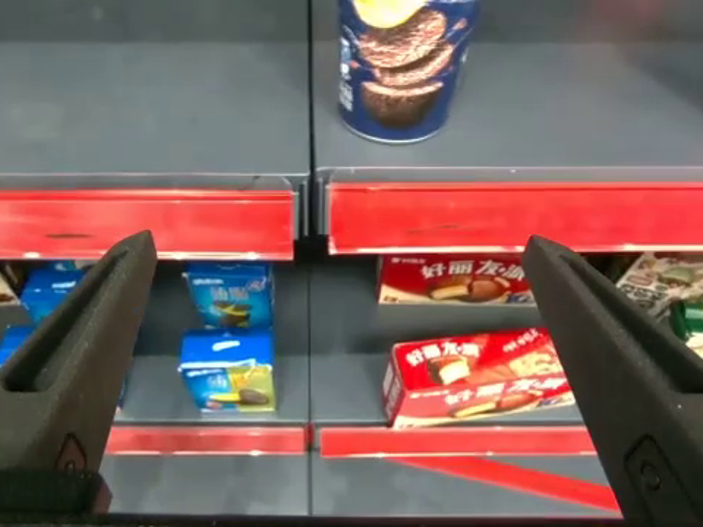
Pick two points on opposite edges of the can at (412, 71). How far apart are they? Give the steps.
Physical size ≈ 6.0 cm
Opposite edges: (340, 71), (460, 71)
Apparent size = 460 - 340 = 120 px
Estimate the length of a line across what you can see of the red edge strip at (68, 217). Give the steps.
Physical size ≈ 3.8 cm
Opposite edges: (68, 191), (68, 256)
Apparent size = 256 - 191 = 65 px
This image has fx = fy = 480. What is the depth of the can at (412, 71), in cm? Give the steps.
Depth = focal length × physical size / apparent size = 480 × 6.0 / 120 = 24.0 cm
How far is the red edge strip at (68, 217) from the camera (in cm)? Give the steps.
Depth = focal length × physical size / apparent size = 480 × 3.8 / 65 = 28.1 cm
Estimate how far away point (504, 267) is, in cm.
58.2
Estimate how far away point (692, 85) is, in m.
0.291
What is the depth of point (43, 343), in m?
0.084
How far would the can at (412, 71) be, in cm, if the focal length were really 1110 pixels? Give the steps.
Depth = focal length × physical size / apparent size = 1110 × 6.0 / 120 = 55.5 cm
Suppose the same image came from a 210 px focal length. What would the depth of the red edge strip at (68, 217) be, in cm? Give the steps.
Depth = focal length × physical size / apparent size = 210 × 3.8 / 65 = 12.3 cm
